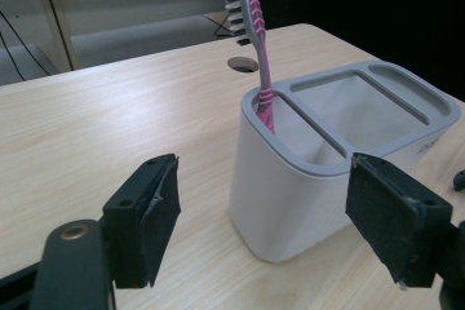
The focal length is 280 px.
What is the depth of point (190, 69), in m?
0.396
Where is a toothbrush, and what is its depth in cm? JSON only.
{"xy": [261, 63], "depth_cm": 15.3}
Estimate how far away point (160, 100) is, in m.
0.338
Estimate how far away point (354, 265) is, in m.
0.223
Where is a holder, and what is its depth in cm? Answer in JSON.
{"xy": [286, 213], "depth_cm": 16.2}
